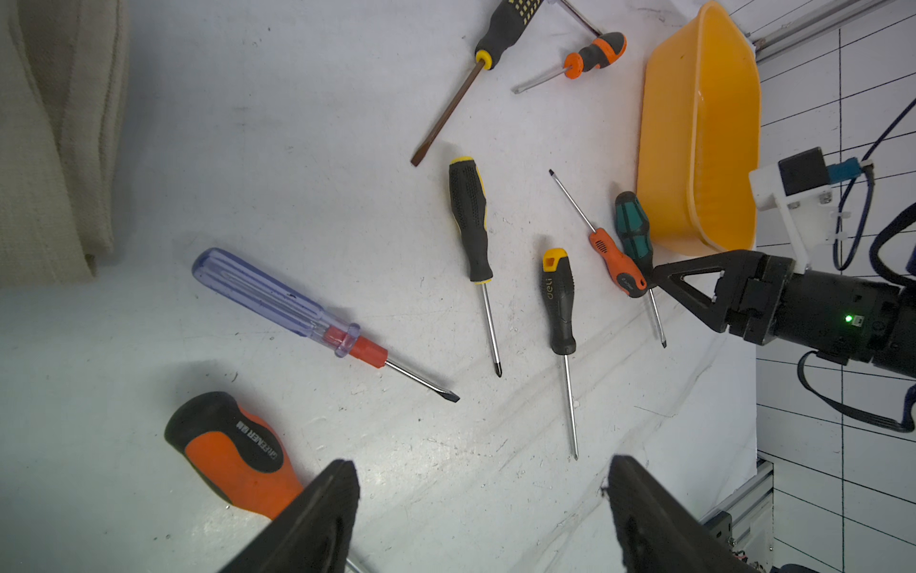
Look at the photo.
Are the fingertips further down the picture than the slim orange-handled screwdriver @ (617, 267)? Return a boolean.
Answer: True
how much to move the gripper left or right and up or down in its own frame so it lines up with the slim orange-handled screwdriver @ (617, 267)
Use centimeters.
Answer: Right 14.7 cm / down 4.1 cm
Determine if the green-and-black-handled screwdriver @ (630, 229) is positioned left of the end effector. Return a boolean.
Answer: False
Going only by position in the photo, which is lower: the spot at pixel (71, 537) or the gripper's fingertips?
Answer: The spot at pixel (71, 537)
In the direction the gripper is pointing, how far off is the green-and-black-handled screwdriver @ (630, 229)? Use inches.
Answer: Approximately 9.9 in
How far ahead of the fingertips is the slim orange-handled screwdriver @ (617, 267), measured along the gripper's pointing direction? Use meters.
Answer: Approximately 0.233 m
